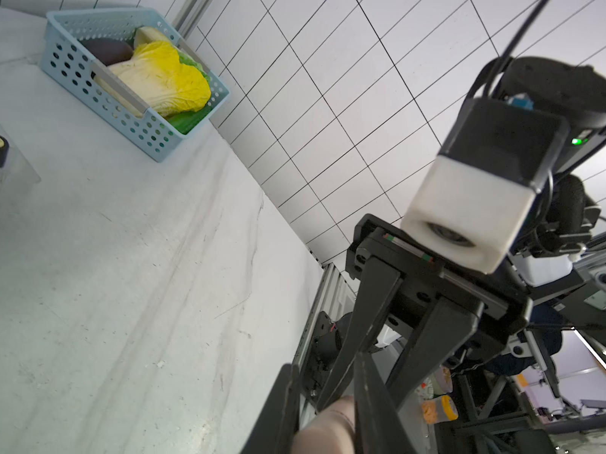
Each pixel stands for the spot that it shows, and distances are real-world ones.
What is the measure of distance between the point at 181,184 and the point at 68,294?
0.247 m

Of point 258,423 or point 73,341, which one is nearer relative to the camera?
point 258,423

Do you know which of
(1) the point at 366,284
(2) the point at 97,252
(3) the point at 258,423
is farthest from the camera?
(2) the point at 97,252

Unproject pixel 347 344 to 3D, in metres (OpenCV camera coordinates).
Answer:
(0.027, 0.066, 0.152)

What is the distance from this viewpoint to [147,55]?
18.15 inches

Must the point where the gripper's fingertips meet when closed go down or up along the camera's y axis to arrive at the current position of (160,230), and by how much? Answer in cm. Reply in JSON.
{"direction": "up", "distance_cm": 4.6}

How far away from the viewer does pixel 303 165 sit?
2.337ft

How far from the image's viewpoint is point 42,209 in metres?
0.306

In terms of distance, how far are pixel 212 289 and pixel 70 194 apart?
22.1 cm

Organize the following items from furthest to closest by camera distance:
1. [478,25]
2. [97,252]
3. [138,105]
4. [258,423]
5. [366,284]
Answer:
[478,25], [138,105], [97,252], [366,284], [258,423]

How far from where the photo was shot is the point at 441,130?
23.13 inches

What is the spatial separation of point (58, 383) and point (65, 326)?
51 millimetres

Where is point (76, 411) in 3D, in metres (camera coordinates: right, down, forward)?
(-0.216, 0.165, 0.251)

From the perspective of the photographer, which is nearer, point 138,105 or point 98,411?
point 98,411

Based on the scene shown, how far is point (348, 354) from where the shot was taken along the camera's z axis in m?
0.149

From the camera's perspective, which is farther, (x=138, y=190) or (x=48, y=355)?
(x=138, y=190)

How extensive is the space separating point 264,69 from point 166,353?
61.8cm

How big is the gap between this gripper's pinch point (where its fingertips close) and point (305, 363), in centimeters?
45.8

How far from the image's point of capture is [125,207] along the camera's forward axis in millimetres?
384

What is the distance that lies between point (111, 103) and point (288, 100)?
38.6 cm

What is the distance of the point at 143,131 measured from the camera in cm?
42.5

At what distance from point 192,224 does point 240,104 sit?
38.7 centimetres

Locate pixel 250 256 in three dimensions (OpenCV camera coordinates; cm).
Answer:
(-10.8, 5.9, 54.1)

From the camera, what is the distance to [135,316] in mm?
325

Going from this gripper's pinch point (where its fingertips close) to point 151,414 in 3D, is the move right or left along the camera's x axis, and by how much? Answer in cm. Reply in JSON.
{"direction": "left", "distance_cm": 17.5}

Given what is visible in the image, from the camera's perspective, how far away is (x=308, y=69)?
0.621 m

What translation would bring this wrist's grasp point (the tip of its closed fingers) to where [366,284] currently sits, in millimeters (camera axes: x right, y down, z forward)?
(36, -17, 63)
